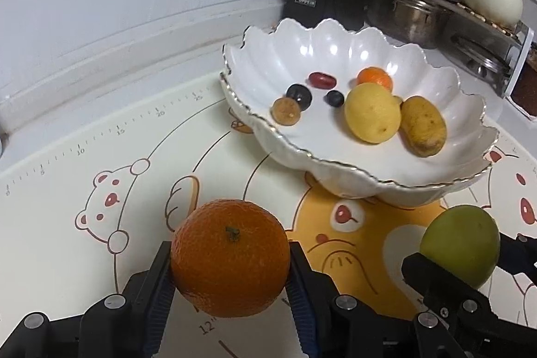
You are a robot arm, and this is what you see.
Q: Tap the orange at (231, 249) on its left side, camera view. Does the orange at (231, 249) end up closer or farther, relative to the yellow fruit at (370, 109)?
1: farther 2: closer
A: 2: closer
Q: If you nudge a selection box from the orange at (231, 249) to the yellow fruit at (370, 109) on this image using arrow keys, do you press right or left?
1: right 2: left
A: 1: right
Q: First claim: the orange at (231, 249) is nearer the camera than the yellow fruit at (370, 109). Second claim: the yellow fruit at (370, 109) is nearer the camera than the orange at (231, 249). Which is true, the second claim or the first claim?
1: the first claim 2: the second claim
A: 1: the first claim
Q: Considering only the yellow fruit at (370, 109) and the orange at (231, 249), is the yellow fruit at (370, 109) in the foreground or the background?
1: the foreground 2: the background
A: 2: the background
